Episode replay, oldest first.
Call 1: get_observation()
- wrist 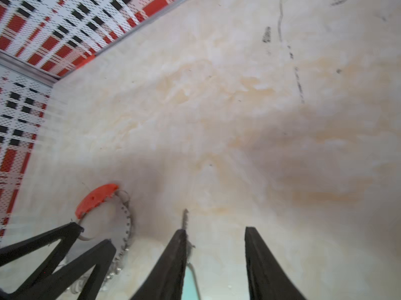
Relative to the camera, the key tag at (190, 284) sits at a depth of 18.1 cm.
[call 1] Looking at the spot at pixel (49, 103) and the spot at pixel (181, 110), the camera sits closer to the spot at pixel (181, 110).
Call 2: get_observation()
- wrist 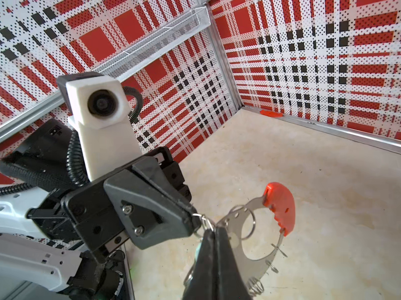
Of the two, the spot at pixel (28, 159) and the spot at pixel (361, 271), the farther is the spot at pixel (361, 271).
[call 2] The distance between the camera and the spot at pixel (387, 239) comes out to 29.2 cm.
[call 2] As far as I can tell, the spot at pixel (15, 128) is 51.7 cm from the camera.
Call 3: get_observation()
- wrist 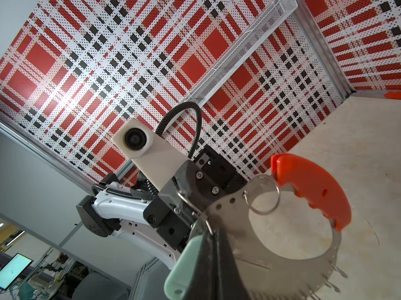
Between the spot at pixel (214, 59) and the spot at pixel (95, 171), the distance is 65.5 cm.
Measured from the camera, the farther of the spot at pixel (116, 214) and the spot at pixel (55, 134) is the spot at pixel (55, 134).
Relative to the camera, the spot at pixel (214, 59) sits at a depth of 62.4 cm.
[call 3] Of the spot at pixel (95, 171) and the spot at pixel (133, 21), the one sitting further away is the spot at pixel (95, 171).
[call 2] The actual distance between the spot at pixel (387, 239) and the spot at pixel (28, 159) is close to 56.4 cm.
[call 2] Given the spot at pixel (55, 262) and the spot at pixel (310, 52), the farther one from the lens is the spot at pixel (310, 52).
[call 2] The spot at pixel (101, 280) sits 43.7 cm from the camera.
